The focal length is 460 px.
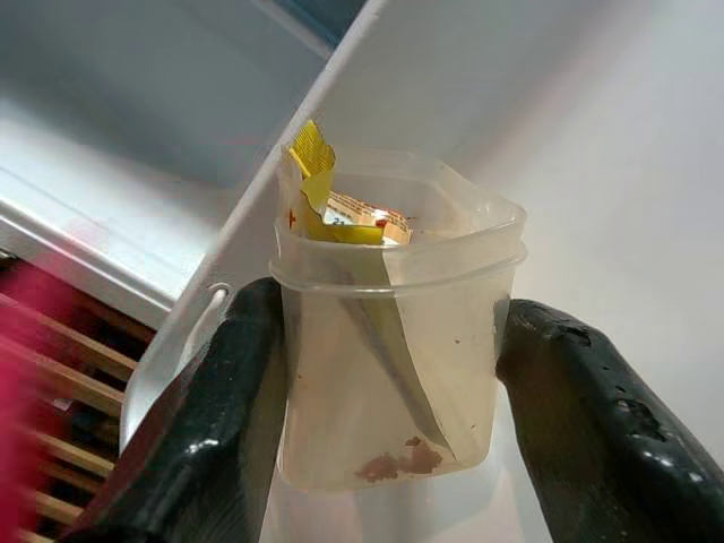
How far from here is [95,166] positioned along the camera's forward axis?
0.371 metres

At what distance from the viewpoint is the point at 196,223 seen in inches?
15.54

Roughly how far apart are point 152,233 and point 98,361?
0.103 m

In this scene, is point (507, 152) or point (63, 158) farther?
point (63, 158)

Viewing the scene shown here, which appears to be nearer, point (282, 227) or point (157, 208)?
point (282, 227)

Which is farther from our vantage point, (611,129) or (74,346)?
(74,346)

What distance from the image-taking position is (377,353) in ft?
0.288

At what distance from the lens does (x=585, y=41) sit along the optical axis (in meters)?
0.133

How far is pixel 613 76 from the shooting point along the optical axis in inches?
5.03

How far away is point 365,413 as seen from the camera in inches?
3.73

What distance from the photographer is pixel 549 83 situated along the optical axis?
0.136m

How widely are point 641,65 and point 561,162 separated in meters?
0.032

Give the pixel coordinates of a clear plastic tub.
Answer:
(390, 328)

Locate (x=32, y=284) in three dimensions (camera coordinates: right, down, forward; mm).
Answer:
(-221, 12, 304)

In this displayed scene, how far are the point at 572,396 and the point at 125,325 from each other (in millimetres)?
320

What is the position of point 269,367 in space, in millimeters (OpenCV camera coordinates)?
(-15, 16, 72)

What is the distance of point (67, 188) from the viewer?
0.332 m

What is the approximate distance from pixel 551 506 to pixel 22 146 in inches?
15.93
